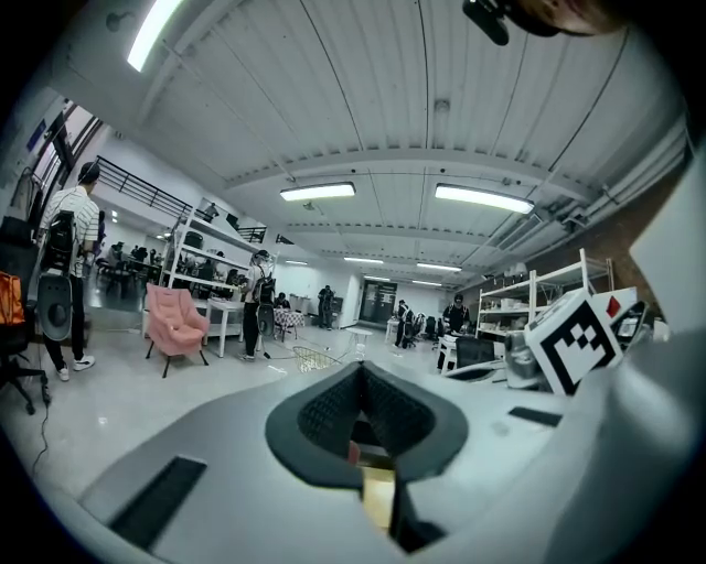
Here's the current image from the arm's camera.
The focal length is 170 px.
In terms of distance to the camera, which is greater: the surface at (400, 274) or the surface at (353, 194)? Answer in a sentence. Of the surface at (400, 274) and the surface at (353, 194), the camera is farther from the surface at (400, 274).
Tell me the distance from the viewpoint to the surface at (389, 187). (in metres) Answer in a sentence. In camera coordinates, the surface at (389, 187) has a depth of 2.27 metres.
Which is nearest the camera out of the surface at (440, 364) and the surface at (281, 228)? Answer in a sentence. Between the surface at (281, 228) and the surface at (440, 364), the nearer to the camera turns out to be the surface at (440, 364).
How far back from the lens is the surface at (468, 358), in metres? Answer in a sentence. Relative to the camera, the surface at (468, 358) sits at a depth of 1.38 metres.
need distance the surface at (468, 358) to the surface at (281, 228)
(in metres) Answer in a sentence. The actual distance between the surface at (468, 358) and the surface at (281, 228) is close to 4.63 metres.
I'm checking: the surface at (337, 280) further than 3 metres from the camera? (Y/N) Y
